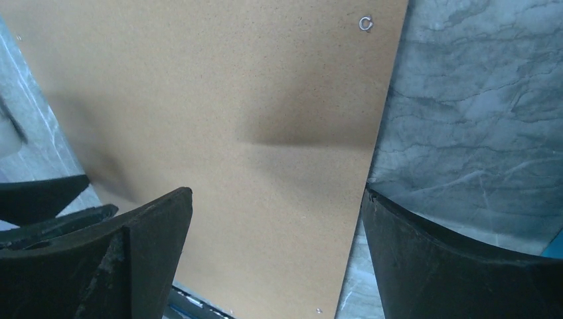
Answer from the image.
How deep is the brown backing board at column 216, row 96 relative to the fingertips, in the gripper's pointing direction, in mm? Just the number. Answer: 52
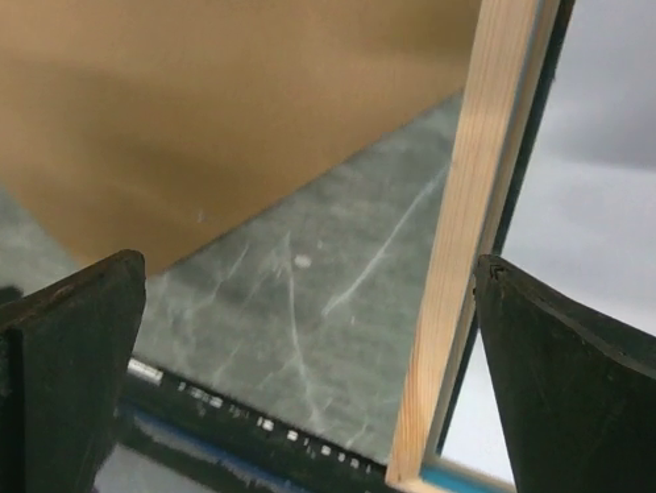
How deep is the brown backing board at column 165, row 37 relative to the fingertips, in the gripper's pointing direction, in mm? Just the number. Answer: 113
